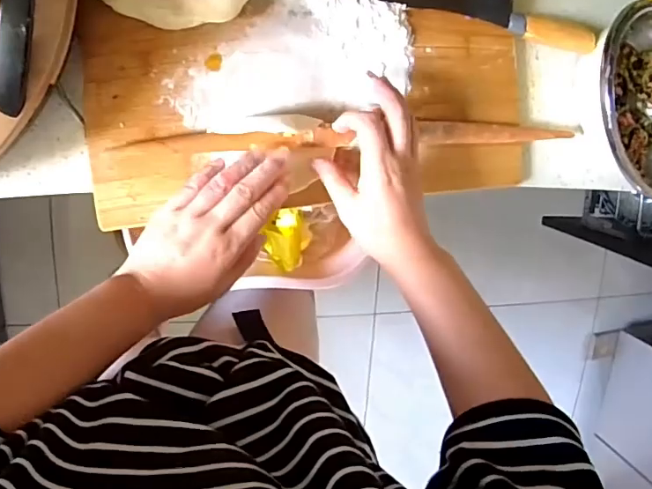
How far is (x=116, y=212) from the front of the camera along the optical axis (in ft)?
1.447

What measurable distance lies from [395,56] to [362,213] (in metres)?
0.154

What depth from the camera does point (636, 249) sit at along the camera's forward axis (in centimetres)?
80.2

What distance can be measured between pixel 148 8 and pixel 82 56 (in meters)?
0.075

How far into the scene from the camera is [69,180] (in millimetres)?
435

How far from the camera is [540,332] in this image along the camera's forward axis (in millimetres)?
1652

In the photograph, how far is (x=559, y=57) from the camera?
0.528 m

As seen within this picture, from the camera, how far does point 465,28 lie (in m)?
0.472

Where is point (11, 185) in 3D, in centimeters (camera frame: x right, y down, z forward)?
(-27.7, -5.6, 42.1)

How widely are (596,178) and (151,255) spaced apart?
19.34 inches

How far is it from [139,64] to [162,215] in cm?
13.2

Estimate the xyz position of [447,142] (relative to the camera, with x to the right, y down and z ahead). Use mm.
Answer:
(113, -93, 484)

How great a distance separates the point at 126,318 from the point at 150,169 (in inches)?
5.39

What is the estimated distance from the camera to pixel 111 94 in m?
0.414

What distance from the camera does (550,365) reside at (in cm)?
163.8

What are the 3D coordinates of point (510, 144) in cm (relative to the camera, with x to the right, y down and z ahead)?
(18.2, -9.7, 50.4)

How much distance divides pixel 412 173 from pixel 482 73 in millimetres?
153

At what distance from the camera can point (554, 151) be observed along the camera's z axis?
55.0cm
